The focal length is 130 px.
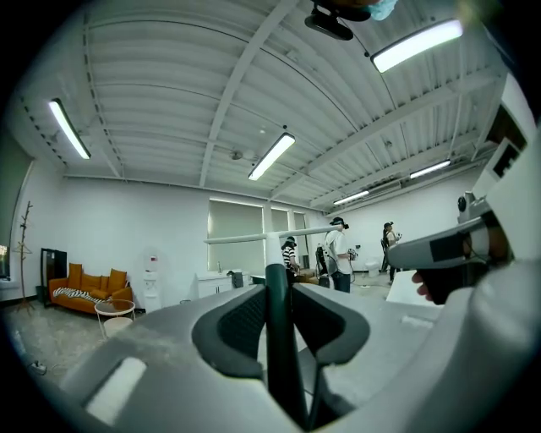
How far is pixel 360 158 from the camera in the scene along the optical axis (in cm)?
208.5

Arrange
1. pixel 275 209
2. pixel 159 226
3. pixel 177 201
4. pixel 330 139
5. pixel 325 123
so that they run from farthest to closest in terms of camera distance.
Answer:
pixel 275 209, pixel 177 201, pixel 159 226, pixel 330 139, pixel 325 123

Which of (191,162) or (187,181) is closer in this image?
(191,162)

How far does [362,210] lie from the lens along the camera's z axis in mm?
3783

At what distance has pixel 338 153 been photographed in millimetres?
1798

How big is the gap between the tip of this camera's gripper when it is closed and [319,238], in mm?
4784

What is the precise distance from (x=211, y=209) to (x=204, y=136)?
5.203 feet

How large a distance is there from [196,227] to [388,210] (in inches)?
204.45

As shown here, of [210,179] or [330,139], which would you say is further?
[210,179]

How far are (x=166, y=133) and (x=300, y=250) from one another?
4240 millimetres

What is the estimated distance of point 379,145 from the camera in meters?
1.661

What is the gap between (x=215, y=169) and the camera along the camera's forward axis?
7.351 feet

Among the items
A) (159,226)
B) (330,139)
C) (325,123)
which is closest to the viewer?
(325,123)

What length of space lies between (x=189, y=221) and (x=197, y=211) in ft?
0.943

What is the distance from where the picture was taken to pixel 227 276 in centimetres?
210.8

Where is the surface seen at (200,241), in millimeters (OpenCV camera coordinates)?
(-1468, 450, 2388)

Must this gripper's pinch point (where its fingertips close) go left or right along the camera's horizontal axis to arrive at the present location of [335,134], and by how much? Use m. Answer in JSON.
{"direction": "right", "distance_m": 0.941}

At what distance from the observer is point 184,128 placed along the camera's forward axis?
1279mm

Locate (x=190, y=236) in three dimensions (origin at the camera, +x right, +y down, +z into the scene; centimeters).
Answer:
(-164.5, 33.9, 229.3)

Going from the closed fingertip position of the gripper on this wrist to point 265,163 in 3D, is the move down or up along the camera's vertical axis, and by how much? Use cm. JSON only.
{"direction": "up", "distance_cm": 90.2}

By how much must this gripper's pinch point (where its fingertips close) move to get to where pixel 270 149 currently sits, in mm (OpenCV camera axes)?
(-29, -1007, 1484)

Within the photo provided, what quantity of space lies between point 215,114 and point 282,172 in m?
1.680

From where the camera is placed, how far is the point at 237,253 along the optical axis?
281.8 cm

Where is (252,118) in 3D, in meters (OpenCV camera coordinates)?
(-0.254, -1.273, 1.350)

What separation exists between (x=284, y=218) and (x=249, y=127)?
278.1cm

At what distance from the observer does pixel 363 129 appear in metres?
1.410
